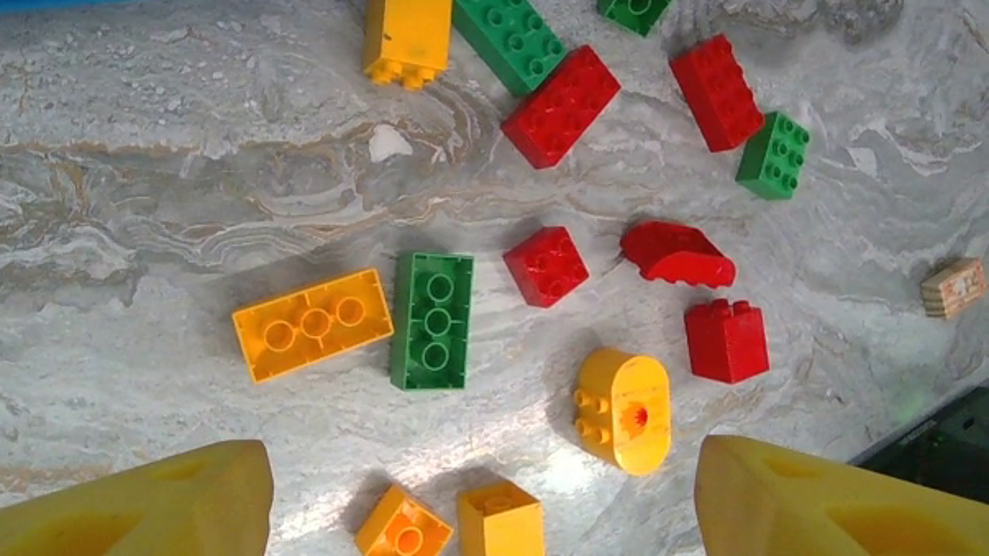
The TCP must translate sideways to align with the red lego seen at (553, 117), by 38 millimetres right.
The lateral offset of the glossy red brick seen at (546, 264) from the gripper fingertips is 34 millimetres right.
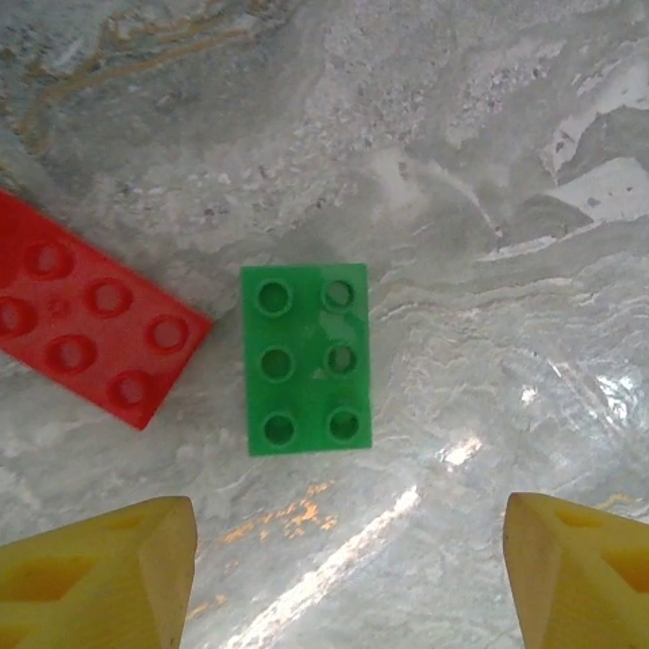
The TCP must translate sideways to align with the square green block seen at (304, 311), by 11 millimetres left.
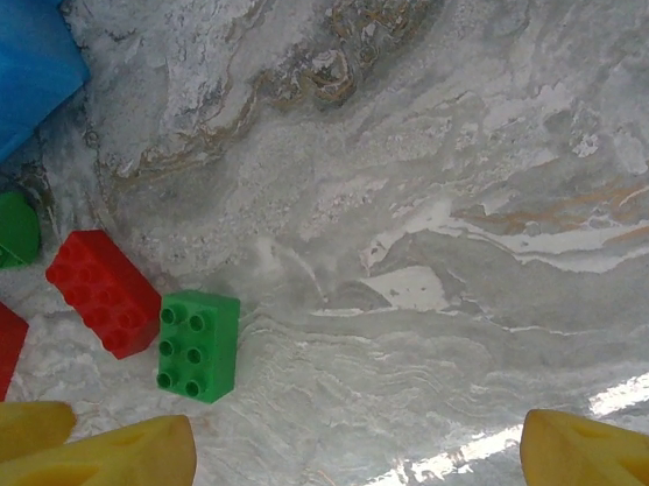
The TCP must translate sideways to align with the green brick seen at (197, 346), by 73 millimetres left.
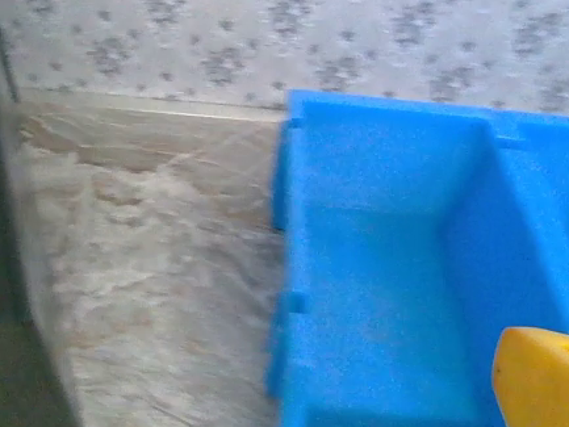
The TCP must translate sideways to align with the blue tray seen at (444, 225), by 175 millimetres right.
